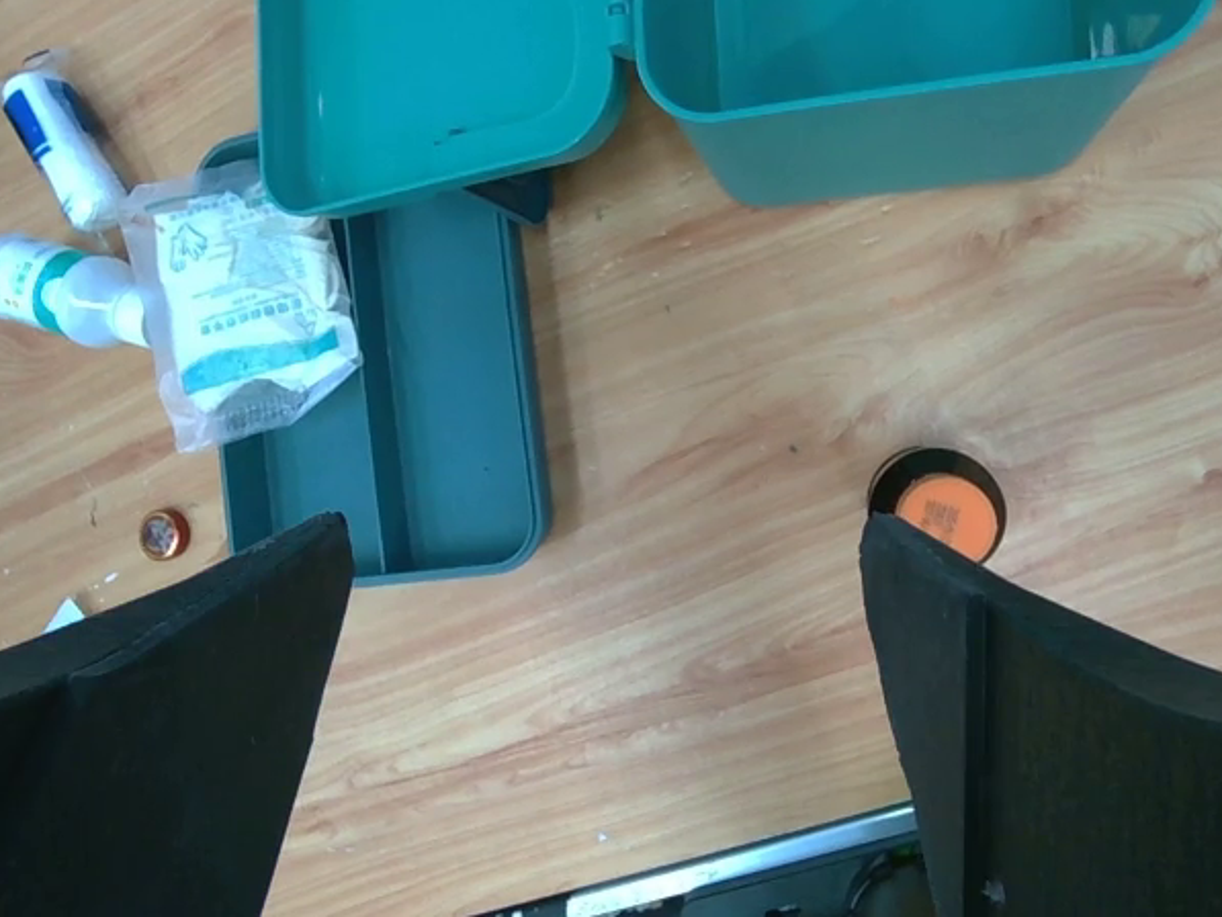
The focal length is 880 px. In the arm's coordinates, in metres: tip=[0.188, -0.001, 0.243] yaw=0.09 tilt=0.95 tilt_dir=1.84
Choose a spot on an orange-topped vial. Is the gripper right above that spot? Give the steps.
Orange-topped vial: pixel (932, 486)
Where the gripper would land: (762, 496)
Offset right in the image ≈ 0.063 m
Offset up in the image ≈ 0.006 m
Image right, in the arm's axes = (cos(yaw), sin(yaw)) = (cos(0.09), sin(0.09)) = (0.996, 0.090)
Image up, in the arm's axes = (-sin(yaw), cos(yaw)) = (-0.090, 0.996)
Move = offset right * image right + offset up * image up = 0.063 * (0.996, 0.090) + 0.006 * (-0.090, 0.996) = (0.062, 0.012) m
Target = tip + move = (0.188, -0.001) + (0.062, 0.012) = (0.250, 0.011) m
Length of the move = sqrt(0.062^2 + 0.012^2) = 0.063 m
Lined up (within 0.02 m)? 0.063 >= 0.02, so no
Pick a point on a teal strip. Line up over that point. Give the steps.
Teal strip: pixel (234, 365)
Where the gripper would land: (762, 496)
Offset right in the image ≈ -0.232 m
Offset up in the image ≈ 0.059 m
Image right, in the arm's axes = (cos(yaw), sin(yaw)) = (cos(0.09), sin(0.09)) = (0.996, 0.090)
Image up, in the arm's axes = (-sin(yaw), cos(yaw)) = (-0.090, 0.996)
Move = offset right * image right + offset up * image up = -0.232 * (0.996, 0.090) + 0.059 * (-0.090, 0.996) = (-0.236, 0.038) m
Target = tip + move = (0.188, -0.001) + (-0.236, 0.038) = (-0.048, 0.037) m
Length of the move = sqrt((-0.236)^2 + 0.038^2) = 0.239 m
Lined up before moving (within 0.02 m)? 0.239 >= 0.02, so no
